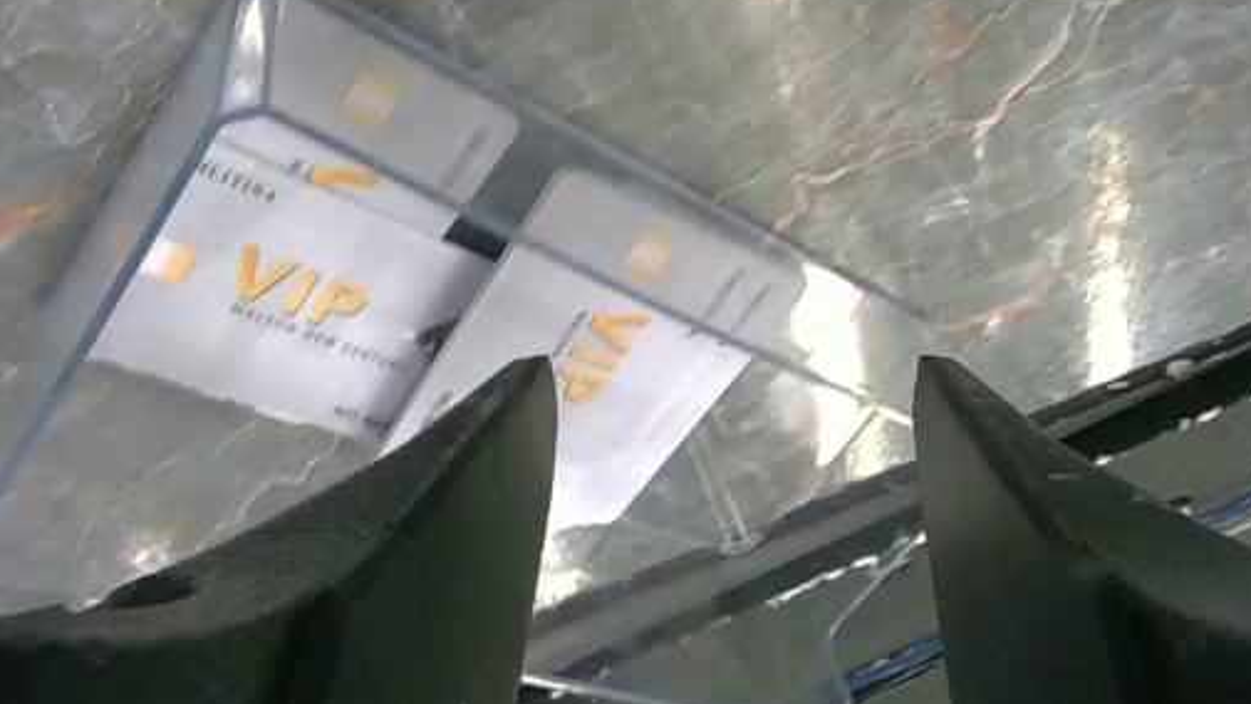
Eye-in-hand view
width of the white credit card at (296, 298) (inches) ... 2.4
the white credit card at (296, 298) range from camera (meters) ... 0.219
